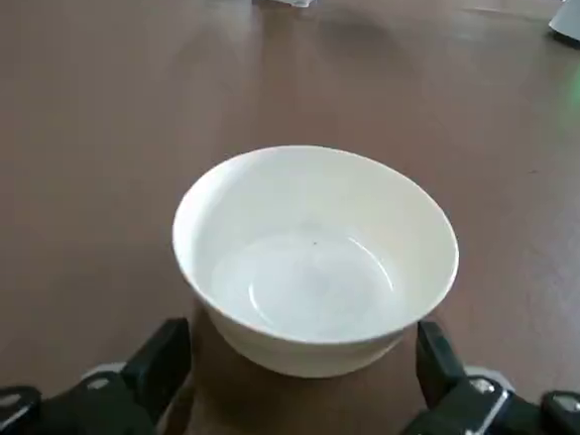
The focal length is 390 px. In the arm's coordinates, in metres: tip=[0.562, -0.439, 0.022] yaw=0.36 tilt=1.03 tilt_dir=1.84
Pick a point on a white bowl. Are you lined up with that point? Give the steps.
White bowl: at (312, 254)
Going straight down, the gripper lands at: (300, 345)
Error right in the picture ≈ 0.003 m
Error up in the picture ≈ 0.048 m
Picture right, in the arm's axes = (cos(yaw), sin(yaw)) = (cos(0.36), sin(0.36)) = (0.936, 0.352)
Picture up, in the arm's axes = (-sin(yaw), cos(yaw)) = (-0.352, 0.936)
Move = error right × picture right + error up × picture up = 0.003 × (0.936, 0.352) + 0.048 × (-0.352, 0.936) = (-0.014, 0.046) m
Target = tip + move = (0.562, -0.439) + (-0.014, 0.046) = (0.548, -0.393) m
Length of the move = √((-0.014)² + 0.046²) = 0.048 m
Lined up (within 0.02 m)? 0.048 ≥ 0.02, so no
